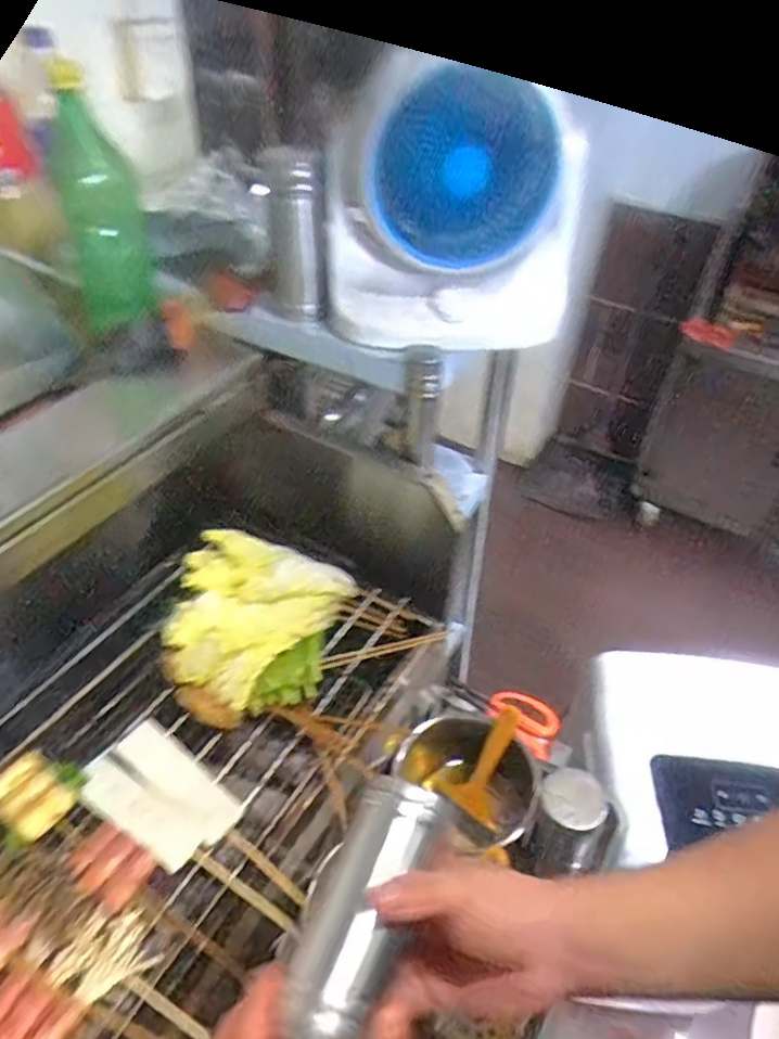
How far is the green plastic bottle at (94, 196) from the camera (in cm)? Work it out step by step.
Edges: (61, 56), (131, 325)
Real span: about 27.6 cm
Span in pixels = sqrt((131 - 61)^2 + (325 - 56)^2) = 278 px
Focal length: about 680 px
Distance = focal length * real span / span in pixels = 680 * 27.6 / 278 = 67.5 cm
